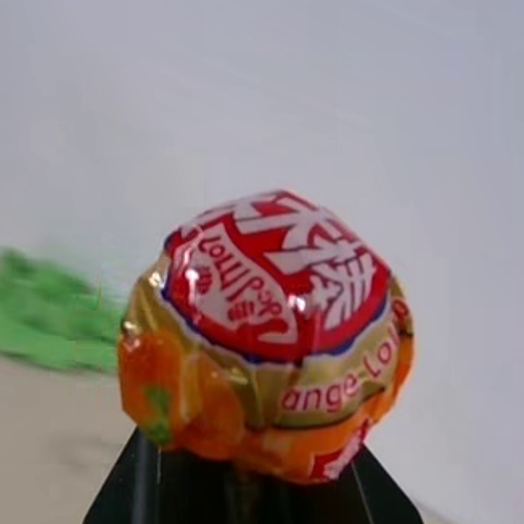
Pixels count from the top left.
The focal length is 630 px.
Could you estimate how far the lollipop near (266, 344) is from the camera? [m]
0.06
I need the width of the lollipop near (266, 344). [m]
0.03
